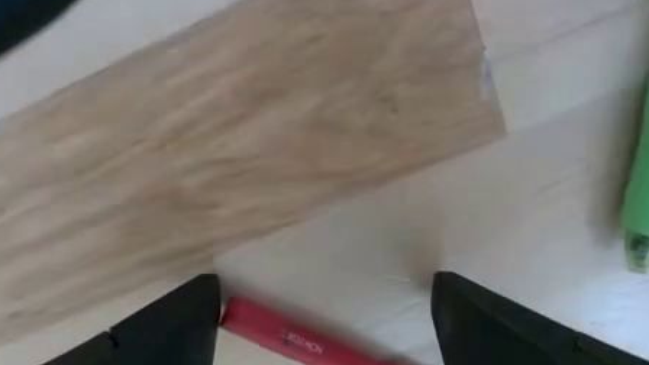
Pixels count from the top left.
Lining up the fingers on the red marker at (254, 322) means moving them 0.017 meters to the left and 0.006 meters down.
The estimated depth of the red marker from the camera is 0.110 meters.
